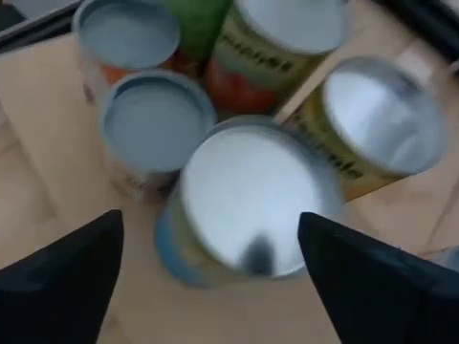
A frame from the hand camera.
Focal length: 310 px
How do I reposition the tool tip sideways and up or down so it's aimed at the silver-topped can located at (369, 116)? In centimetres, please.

right: 7.7; up: 3.1

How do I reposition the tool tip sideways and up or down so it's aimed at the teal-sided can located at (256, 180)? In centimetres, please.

right: 1.7; up: 1.1

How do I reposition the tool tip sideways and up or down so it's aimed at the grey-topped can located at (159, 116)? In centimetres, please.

left: 2.8; up: 2.7

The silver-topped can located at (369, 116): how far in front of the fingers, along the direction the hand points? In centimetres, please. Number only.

5.5

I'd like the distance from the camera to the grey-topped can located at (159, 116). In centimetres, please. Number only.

17.6

